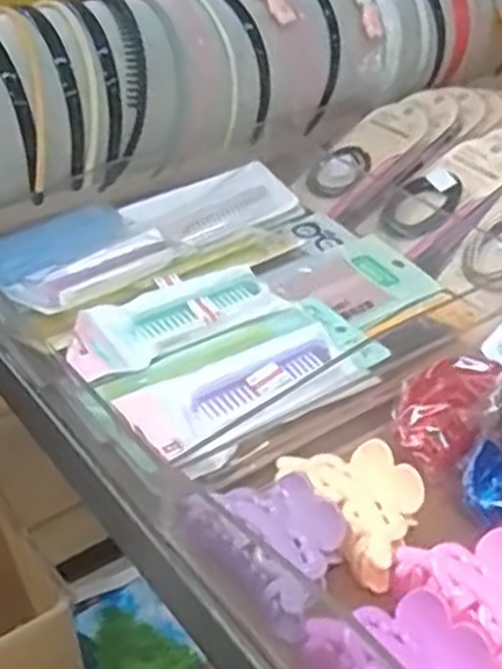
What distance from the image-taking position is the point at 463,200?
0.664 m

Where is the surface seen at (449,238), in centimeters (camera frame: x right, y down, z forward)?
(15.9, -7.7, 66.6)

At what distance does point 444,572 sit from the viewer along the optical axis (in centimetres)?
38.0

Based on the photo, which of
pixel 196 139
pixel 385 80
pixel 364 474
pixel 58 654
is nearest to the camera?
pixel 364 474

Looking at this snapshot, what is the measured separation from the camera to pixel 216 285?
540 mm

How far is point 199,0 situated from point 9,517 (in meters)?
0.450

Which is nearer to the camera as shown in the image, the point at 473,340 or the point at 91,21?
the point at 473,340

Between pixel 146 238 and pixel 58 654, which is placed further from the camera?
pixel 146 238

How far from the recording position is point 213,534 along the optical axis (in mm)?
396

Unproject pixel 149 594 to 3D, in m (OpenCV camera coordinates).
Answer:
(-0.126, 0.321, 1.044)

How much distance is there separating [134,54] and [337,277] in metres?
0.247

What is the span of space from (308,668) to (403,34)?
606 mm

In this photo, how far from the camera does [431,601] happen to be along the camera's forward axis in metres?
0.360

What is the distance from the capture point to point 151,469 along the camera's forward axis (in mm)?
431

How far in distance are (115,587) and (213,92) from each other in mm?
652

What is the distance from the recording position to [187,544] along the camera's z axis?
16.09 inches

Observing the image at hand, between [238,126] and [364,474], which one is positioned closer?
[364,474]

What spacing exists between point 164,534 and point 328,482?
3.40 inches

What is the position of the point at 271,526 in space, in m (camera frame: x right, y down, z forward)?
(0.010, 0.091, 0.399)

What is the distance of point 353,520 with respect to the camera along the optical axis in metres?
0.403

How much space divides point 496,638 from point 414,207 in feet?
1.304

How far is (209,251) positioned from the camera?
0.602 meters

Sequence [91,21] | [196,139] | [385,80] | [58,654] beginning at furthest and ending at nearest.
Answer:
[385,80]
[196,139]
[91,21]
[58,654]
